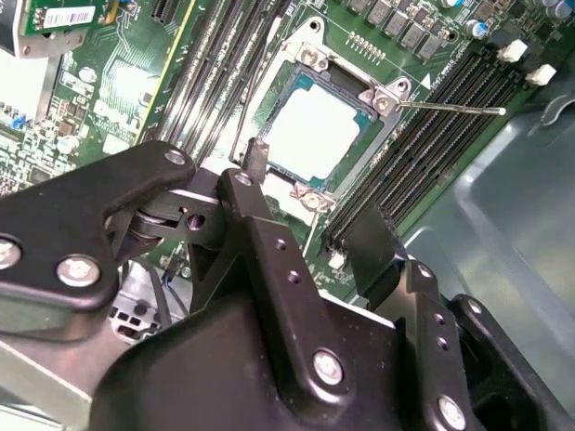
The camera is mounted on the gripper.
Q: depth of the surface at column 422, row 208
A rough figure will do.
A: 23 cm
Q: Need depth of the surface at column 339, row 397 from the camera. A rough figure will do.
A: 6 cm
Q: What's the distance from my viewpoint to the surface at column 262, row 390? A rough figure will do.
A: 6 cm
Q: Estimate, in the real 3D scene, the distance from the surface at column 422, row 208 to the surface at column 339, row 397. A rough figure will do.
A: 19 cm
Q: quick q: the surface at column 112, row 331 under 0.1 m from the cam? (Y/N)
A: Y
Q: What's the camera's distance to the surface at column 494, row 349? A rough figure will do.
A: 10 cm
